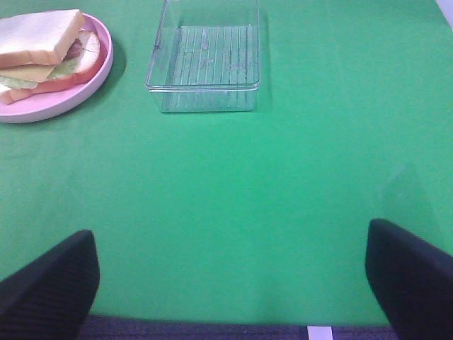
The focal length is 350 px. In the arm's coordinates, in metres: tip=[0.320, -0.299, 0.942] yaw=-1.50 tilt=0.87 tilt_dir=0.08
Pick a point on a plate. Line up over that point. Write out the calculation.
Plate: pixel (39, 106)
Where the gripper would land: (224, 312)
Error right in the picture ≈ -0.231 m
Error up in the picture ≈ 0.246 m
Picture right, in the arm's axes = (cos(yaw), sin(yaw)) = (cos(-1.50), sin(-1.50)) = (0.071, -0.997)
Picture up, in the arm's axes = (-sin(yaw), cos(yaw)) = (0.997, 0.071)
Move = error right × picture right + error up × picture up = -0.231 × (0.071, -0.997) + 0.246 × (0.997, 0.071) = (0.229, 0.248) m
Goal = tip + move = (0.320, -0.299) + (0.229, 0.248) = (0.549, -0.051) m
Distance to move = √(0.229² + 0.248²) = 0.338 m
Lined up before the move (within 0.02 m)? 0.338 ≥ 0.02, so no
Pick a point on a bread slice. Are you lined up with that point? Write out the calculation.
Bread slice: pixel (78, 70)
Where the gripper would land: (224, 312)
Error right in the picture ≈ -0.186 m
Error up in the picture ≈ 0.291 m
Picture right, in the arm's axes = (cos(yaw), sin(yaw)) = (cos(-1.50), sin(-1.50)) = (0.071, -0.997)
Picture up, in the arm's axes = (-sin(yaw), cos(yaw)) = (0.997, 0.071)
Move = error right × picture right + error up × picture up = -0.186 × (0.071, -0.997) + 0.291 × (0.997, 0.071) = (0.277, 0.206) m
Goal = tip + move = (0.320, -0.299) + (0.277, 0.206) = (0.597, -0.093) m
Distance to move = √(0.277² + 0.206²) = 0.345 m
Lined up (within 0.02 m)? 0.345 ≥ 0.02, so no
